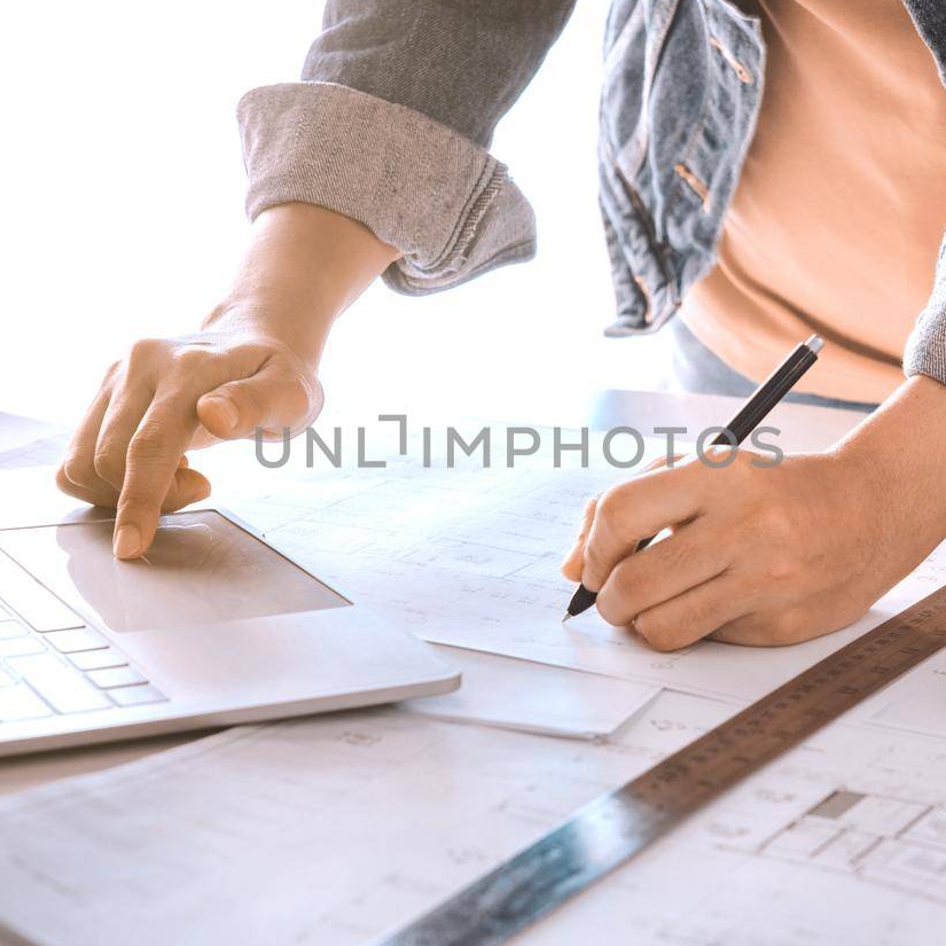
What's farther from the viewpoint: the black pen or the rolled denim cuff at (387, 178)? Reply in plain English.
The rolled denim cuff is further away.
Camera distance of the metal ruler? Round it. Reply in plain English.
Approximately 65 cm.
